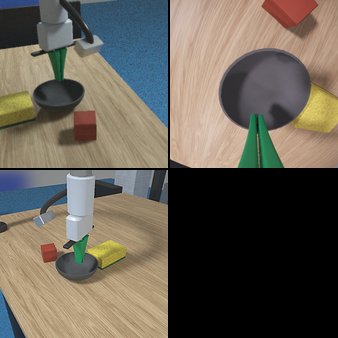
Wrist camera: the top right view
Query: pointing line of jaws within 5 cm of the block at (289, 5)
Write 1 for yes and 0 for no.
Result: 0
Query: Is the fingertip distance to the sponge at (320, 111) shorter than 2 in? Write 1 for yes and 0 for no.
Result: 0
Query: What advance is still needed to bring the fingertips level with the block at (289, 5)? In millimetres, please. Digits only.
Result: 19
